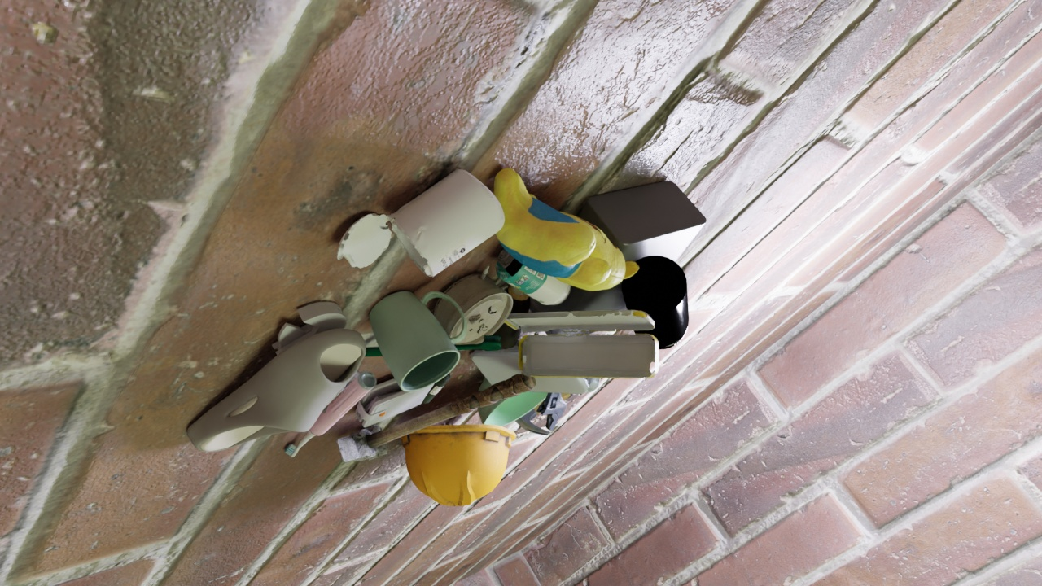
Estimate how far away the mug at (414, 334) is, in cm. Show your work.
Endpoints: (387, 295), (436, 382)
True span ~ 12.2 cm
Span in the image = sqrt((436 - 387)**2 + (382 - 295)**2) = 100 px
Focal length ~ 750 px
Depth = focal length * true span / span in the image = 750 * 12.2 / 100 = 91.5 cm
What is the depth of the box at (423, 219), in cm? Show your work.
Endpoints: (353, 267), (496, 196)
True span ~ 16.3 cm
Span in the image = sqrt((496 - 353)**2 + (267 - 196)**2) = 160 px
Depth = focal length * true span / span in the image = 750 * 16.3 / 160 = 76.4 cm
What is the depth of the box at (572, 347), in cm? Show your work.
Endpoints: (518, 347), (659, 344)
True span ~ 19.4 cm
Span in the image = sqrt((659 - 518)**2 + (347 - 344)**2) = 141 px
Depth = focal length * true span / span in the image = 750 * 19.4 / 141 = 103.2 cm
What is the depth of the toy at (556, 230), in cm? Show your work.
Endpoints: (495, 176), (636, 273)
True span ~ 20.2 cm
Span in the image = sqrt((636 - 495)**2 + (273 - 176)**2) = 171 px
Depth = focal length * true span / span in the image = 750 * 20.2 / 171 = 88.6 cm
